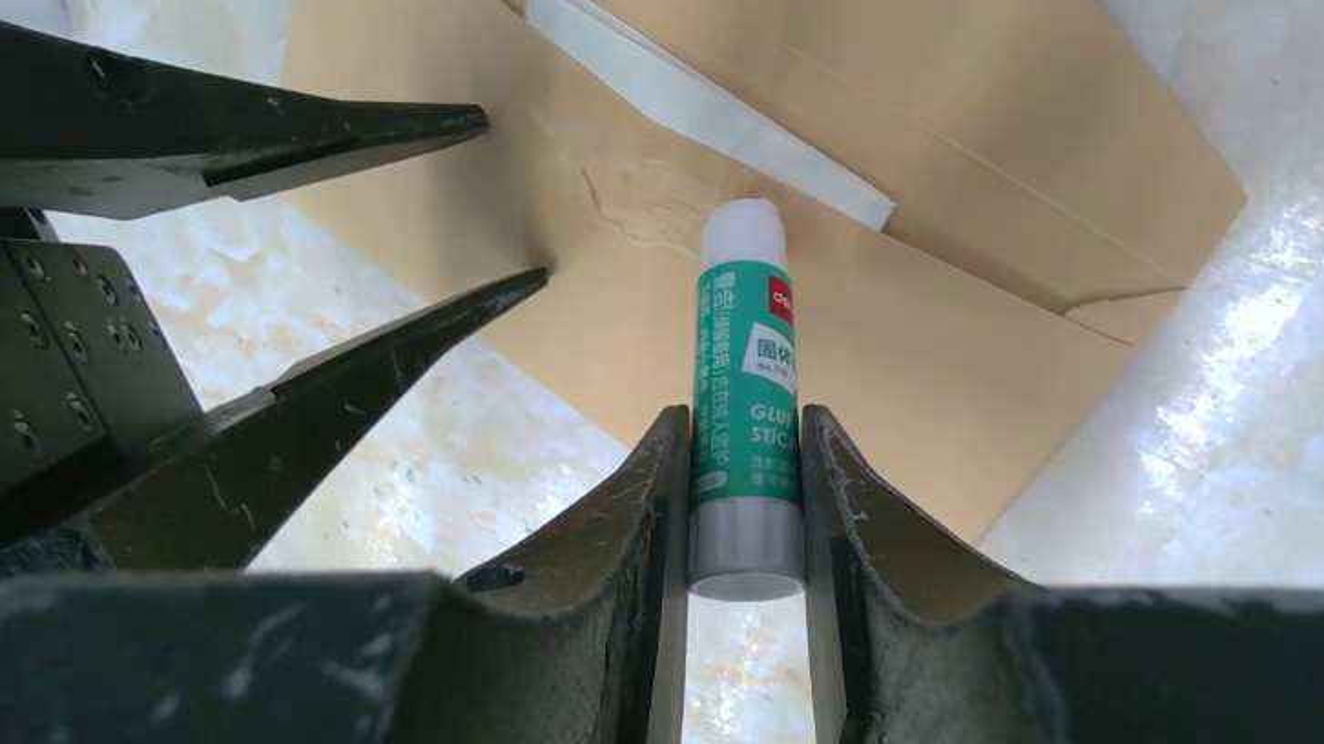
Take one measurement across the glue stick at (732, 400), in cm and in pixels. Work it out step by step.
True size ≈ 1.7 cm
Edge pixels: (695, 400), (794, 400)
Size in pixels = 794 - 695 = 99 px
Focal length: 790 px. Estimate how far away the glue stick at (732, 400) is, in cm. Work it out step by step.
Depth = focal length * true size / size in pixels = 790 * 1.7 / 99 = 13.6 cm
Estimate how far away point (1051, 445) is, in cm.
16.5
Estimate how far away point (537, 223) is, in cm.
19.9
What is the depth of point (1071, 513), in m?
0.168
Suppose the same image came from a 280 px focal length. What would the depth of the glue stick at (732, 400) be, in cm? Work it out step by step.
Depth = focal length * true size / size in pixels = 280 * 1.7 / 99 = 4.8 cm
